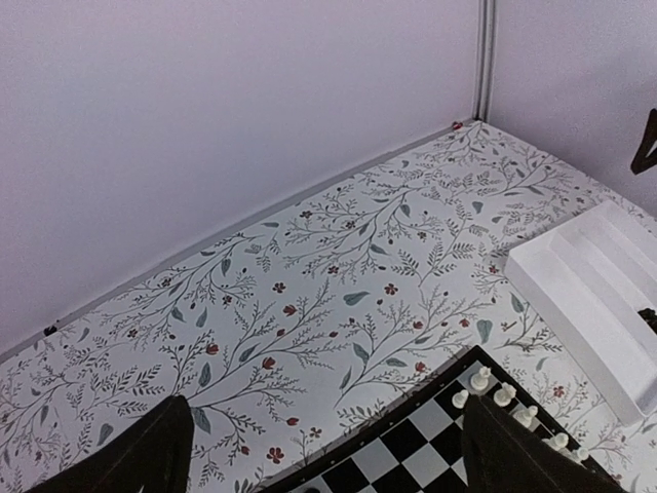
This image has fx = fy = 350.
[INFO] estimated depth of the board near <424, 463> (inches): 10.2
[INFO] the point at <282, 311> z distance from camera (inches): 16.5
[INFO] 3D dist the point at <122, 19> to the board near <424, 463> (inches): 22.2
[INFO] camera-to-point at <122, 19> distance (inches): 12.1
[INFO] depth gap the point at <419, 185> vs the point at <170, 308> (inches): 5.2
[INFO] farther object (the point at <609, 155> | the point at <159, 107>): point at <609, 155>
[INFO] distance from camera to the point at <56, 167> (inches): 13.8
